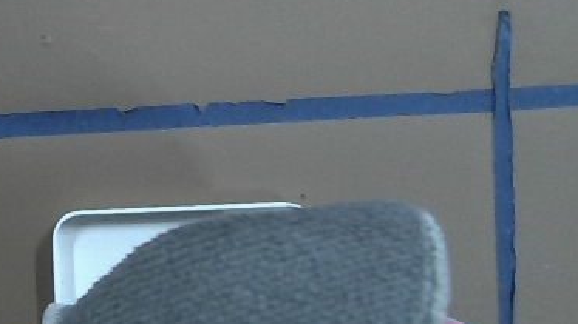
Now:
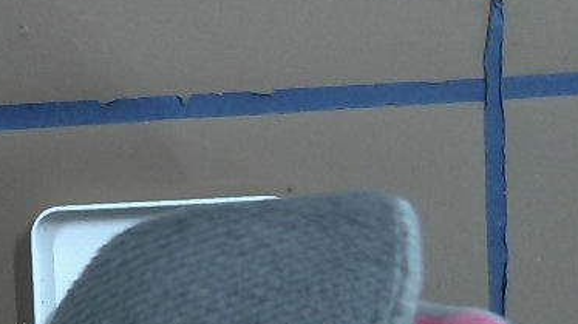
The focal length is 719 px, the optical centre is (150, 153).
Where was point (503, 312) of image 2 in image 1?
[511, 318]
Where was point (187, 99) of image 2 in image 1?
[204, 108]
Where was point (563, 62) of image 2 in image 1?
[569, 74]
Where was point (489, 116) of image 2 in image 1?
[497, 126]
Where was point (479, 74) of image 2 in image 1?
[488, 86]
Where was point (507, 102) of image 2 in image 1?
[515, 113]
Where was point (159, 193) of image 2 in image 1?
[177, 199]
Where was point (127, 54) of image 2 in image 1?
[146, 64]
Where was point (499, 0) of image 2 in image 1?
[507, 14]
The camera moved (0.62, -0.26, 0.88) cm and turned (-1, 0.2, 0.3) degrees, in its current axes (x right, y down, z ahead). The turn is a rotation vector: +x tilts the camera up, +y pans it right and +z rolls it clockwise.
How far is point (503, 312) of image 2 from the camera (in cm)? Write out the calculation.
Same point in image 1: (511, 318)
Lens distortion: small
With the camera's turn undone = (511, 318) rotated by (1, -0.2, -0.3) degrees = (507, 303)
Disparity in y = 303 - 312 = -9 px, too small to triangulate
Depth ~ 31.5 cm
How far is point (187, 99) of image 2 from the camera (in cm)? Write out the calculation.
Same point in image 1: (204, 108)
Lens distortion: small
With the camera's turn undone = (204, 108) rotated by (1, -0.2, -0.3) degrees = (201, 95)
Disparity in x = 201 - 187 = 14 px
Pixels from centre = 201 - 150 = 51 px
Depth = (focal length * move right - pixels from centre * move ahead) / disparity = (719 * 0.62 - 51 * 0.88) / 14 = (445.78 - 44.88) / 14 = 400.9 / 14 = 28.6 cm
